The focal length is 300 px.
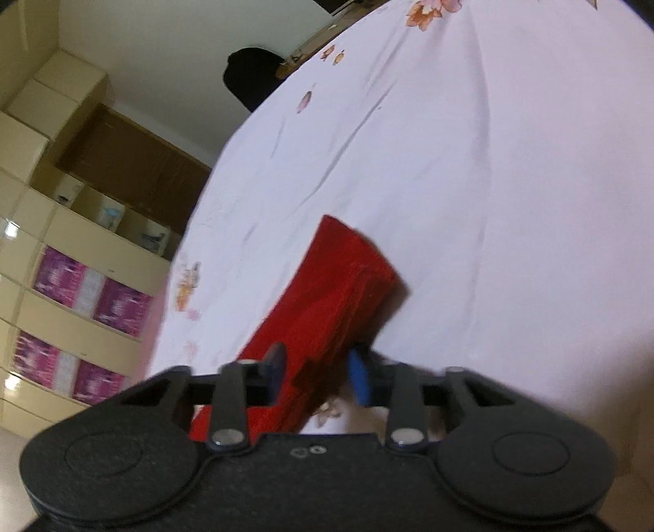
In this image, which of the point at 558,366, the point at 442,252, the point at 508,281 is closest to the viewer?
the point at 558,366

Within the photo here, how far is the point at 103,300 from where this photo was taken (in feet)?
6.898

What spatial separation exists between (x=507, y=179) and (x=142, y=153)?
3600 millimetres

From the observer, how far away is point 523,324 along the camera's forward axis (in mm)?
90

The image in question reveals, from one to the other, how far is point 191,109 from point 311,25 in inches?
61.92

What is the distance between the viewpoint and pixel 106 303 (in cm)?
212.5

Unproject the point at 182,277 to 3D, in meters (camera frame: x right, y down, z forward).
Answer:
(-0.229, -0.005, 0.458)

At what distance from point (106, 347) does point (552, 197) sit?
285.7 cm

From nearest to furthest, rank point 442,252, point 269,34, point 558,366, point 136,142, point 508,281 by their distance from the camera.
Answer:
point 558,366 < point 508,281 < point 442,252 < point 269,34 < point 136,142

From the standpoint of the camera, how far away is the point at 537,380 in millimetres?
78

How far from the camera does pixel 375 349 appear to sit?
0.465ft

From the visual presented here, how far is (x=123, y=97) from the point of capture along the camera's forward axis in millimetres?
2227

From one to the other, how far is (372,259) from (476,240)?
5.5 centimetres

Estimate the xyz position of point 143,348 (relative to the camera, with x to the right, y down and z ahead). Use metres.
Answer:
(-1.202, 0.454, 1.753)

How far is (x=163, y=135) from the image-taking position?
9.497ft

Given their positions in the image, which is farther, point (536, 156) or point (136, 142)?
point (136, 142)

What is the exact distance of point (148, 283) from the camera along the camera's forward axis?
2.402 metres

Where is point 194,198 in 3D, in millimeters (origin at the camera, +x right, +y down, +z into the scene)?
(-1467, -941, 3172)

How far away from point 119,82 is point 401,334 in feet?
11.170

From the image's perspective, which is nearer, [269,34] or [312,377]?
[312,377]

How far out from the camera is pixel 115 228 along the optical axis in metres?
2.371

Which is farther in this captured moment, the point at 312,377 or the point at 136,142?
the point at 136,142

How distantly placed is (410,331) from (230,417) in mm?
89
